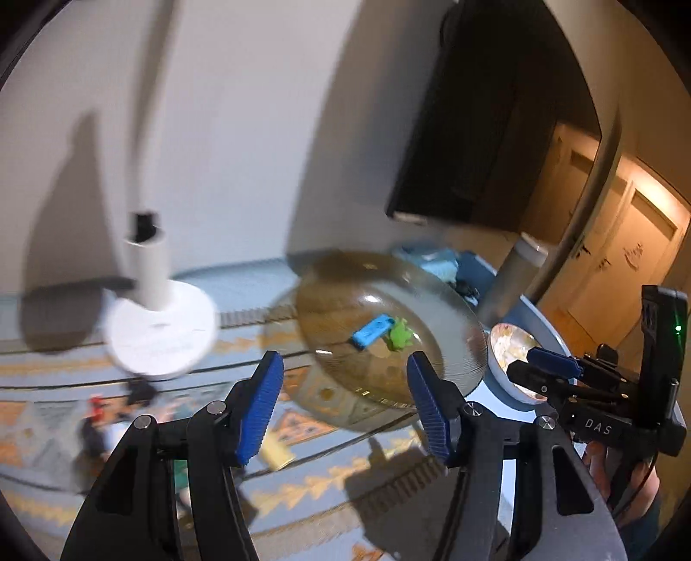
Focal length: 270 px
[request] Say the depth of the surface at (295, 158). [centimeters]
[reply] 33.0
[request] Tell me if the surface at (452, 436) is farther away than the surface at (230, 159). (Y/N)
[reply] N
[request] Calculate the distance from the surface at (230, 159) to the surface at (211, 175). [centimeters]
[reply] 3.1
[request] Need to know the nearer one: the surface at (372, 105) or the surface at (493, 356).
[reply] surface at (372, 105)
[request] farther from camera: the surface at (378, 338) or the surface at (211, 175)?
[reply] surface at (378, 338)
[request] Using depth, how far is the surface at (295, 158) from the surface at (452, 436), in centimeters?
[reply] 35.9
